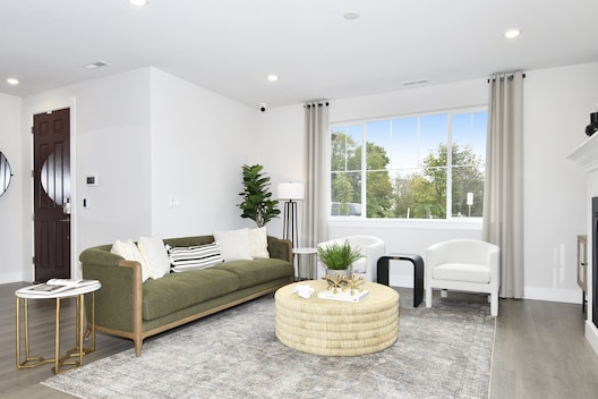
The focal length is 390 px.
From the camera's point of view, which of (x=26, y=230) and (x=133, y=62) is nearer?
(x=133, y=62)

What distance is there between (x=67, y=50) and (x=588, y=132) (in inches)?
201

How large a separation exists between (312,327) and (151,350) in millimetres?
1283

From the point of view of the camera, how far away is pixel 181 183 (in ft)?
17.4

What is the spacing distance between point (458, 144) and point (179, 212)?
12.9 ft

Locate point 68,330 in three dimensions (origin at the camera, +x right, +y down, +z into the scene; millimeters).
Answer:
(-2126, 1211, 3668)

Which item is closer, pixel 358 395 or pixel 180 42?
pixel 358 395

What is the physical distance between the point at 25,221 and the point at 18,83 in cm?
208

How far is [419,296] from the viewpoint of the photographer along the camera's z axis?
14.9 ft

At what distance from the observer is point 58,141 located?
18.8 feet

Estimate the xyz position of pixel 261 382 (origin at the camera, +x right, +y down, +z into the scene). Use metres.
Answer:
(-0.24, 1.17, 2.50)

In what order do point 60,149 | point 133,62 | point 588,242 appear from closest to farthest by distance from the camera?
point 588,242
point 133,62
point 60,149

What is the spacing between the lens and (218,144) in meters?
5.99

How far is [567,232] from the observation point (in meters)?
4.69

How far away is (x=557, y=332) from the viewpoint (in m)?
3.49

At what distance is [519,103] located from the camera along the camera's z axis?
16.1ft

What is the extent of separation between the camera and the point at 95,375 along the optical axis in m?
2.65

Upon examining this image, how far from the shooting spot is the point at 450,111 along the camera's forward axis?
551 cm

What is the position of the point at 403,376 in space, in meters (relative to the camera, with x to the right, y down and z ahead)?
(0.69, 1.17, 2.55)

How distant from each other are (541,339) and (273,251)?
10.6ft

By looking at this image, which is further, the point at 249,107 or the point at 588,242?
the point at 249,107

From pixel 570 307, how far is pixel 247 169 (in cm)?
470

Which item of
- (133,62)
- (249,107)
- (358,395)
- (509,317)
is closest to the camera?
(358,395)
